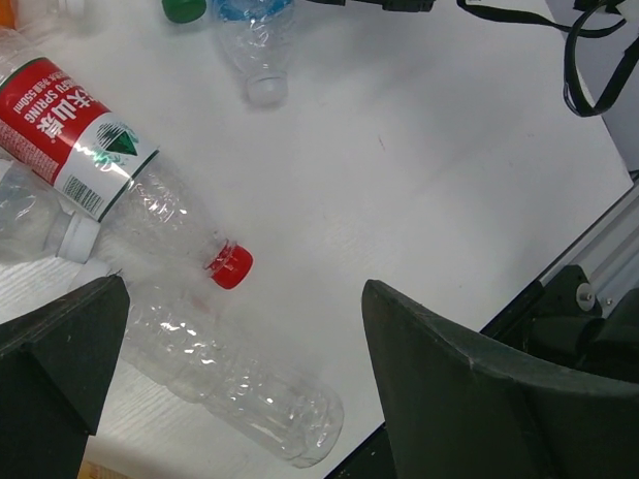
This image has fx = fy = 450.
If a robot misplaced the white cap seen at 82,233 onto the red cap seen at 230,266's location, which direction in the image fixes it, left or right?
Left.
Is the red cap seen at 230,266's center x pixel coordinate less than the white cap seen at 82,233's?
No.
